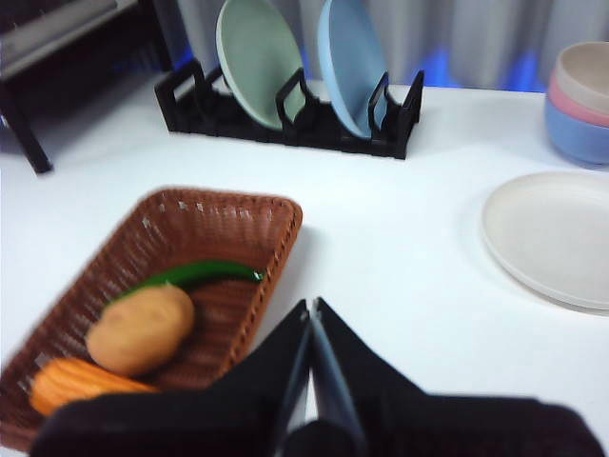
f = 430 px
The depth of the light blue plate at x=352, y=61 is 0.613 m.
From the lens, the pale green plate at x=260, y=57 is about 0.648 m away.
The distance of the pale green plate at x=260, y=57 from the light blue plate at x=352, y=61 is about 0.141 m.
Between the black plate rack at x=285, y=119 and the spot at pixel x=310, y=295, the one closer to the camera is the spot at pixel x=310, y=295.
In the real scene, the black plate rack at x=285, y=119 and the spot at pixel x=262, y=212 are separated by 0.223 m, point to point.
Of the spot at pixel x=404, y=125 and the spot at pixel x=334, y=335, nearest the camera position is the spot at pixel x=334, y=335.
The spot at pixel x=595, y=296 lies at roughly 0.405 m from the camera.
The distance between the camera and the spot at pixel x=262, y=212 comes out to 0.467 m.
